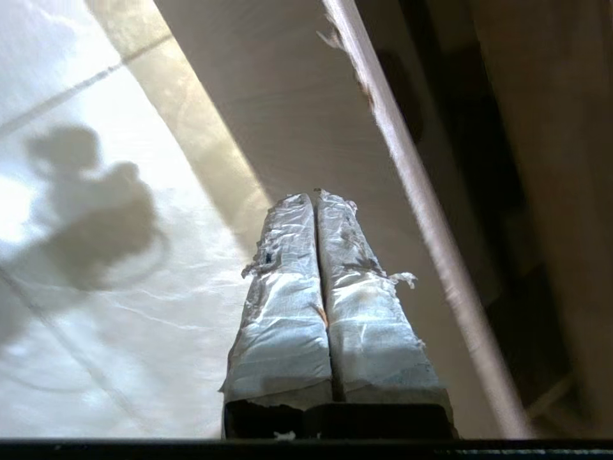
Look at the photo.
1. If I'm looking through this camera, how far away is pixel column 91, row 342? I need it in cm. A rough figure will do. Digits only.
57
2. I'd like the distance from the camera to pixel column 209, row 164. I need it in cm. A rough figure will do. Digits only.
60
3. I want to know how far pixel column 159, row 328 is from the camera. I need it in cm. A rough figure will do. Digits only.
61
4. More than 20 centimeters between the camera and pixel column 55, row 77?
yes
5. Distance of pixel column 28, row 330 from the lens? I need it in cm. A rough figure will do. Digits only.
54
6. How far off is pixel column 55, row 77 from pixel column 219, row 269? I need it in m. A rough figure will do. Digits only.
0.34
